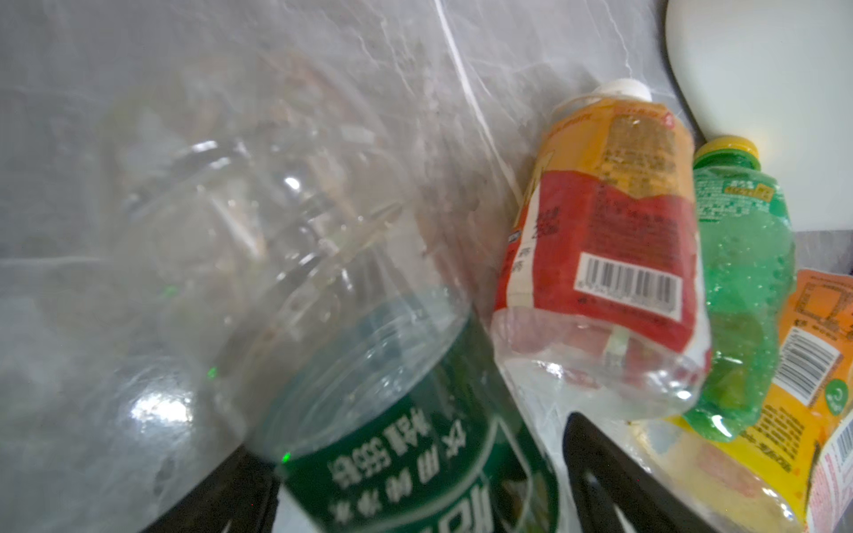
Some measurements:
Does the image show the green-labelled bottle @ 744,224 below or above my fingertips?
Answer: above
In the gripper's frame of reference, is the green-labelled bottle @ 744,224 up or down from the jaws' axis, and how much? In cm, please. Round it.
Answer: up 4
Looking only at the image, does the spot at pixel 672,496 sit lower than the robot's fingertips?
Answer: yes
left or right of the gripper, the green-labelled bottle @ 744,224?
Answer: right
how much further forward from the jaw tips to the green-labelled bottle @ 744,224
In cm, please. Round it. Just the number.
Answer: 6
